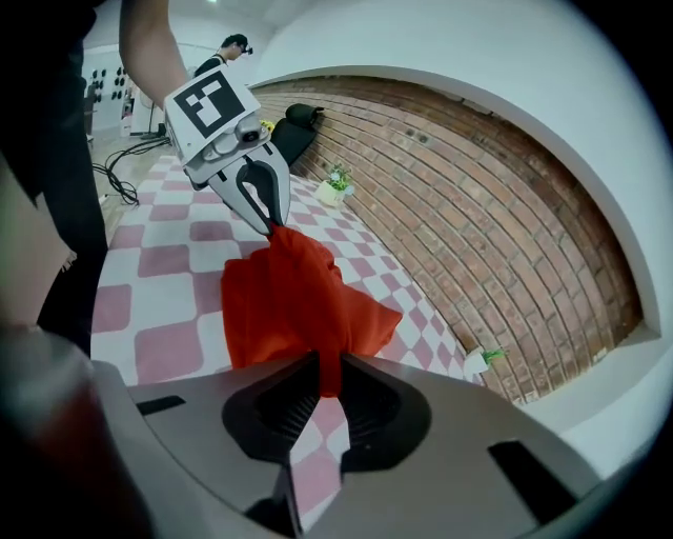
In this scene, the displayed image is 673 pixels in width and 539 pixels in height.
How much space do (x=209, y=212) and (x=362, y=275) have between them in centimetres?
40.4

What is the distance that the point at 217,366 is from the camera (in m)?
0.146

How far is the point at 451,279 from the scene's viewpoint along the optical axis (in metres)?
0.487

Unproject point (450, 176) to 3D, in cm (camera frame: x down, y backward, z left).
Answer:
(-35.0, -42.8, -42.0)

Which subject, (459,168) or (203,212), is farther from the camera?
(459,168)

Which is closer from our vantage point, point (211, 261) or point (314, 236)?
point (211, 261)

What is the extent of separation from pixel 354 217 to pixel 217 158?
2.124 ft

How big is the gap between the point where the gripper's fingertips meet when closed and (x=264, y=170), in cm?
21.1

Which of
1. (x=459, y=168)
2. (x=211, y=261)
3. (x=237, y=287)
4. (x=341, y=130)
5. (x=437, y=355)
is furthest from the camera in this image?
(x=341, y=130)

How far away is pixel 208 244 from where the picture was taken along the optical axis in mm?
241

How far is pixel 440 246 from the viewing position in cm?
50.2

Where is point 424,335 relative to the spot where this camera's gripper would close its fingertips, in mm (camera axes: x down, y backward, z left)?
(112, -281, -264)

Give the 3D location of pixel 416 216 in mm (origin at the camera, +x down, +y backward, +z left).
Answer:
(-228, -545, -328)

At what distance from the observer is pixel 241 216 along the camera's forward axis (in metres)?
0.168

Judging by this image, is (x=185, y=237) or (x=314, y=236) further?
(x=314, y=236)

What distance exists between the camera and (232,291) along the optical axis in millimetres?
200

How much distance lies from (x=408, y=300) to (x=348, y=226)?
0.346m

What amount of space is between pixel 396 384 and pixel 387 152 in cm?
81.1

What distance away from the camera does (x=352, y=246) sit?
1.653 ft

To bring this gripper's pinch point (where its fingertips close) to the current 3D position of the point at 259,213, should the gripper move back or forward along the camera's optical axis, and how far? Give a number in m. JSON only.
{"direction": "forward", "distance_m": 0.072}

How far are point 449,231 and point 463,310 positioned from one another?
0.284 meters

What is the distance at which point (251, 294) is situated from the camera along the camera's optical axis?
0.176m

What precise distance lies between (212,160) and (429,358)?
54.1 centimetres

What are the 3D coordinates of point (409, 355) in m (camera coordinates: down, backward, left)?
(0.178, -0.312, -0.175)

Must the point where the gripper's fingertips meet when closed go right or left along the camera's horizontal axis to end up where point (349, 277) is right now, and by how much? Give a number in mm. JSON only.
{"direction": "right", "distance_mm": 52}

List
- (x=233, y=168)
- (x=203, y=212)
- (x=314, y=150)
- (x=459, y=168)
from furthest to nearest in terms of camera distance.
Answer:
1. (x=314, y=150)
2. (x=459, y=168)
3. (x=203, y=212)
4. (x=233, y=168)

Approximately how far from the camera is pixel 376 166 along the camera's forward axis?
62.3 centimetres
